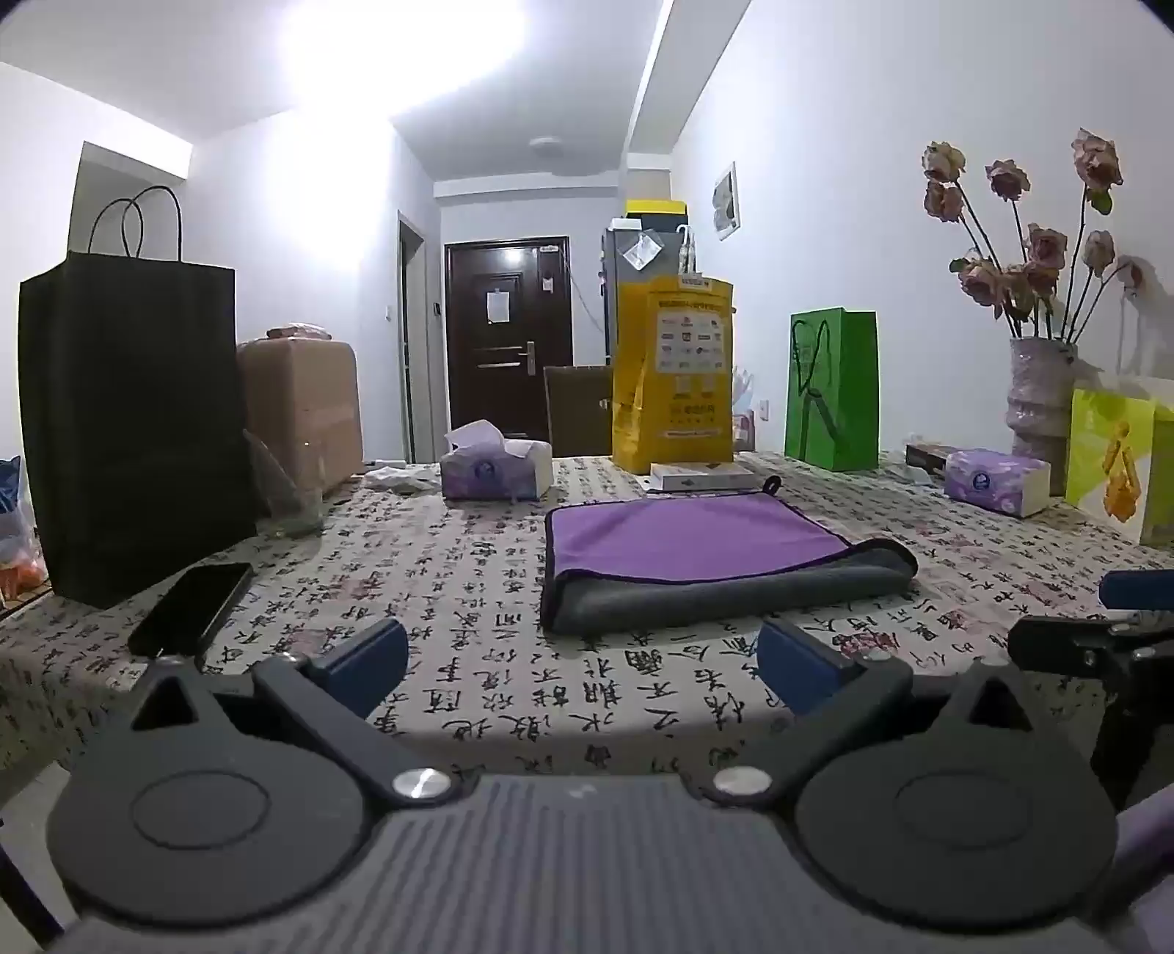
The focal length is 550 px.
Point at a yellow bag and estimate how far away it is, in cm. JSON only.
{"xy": [674, 349], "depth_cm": 78.5}
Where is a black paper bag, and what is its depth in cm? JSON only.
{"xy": [132, 405], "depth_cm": 37.5}
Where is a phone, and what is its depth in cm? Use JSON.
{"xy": [181, 624], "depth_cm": 32.1}
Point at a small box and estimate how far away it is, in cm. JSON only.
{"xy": [1009, 485], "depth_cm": 52.7}
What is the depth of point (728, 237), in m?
2.478
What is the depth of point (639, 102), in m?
2.744
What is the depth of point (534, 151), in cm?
380.5
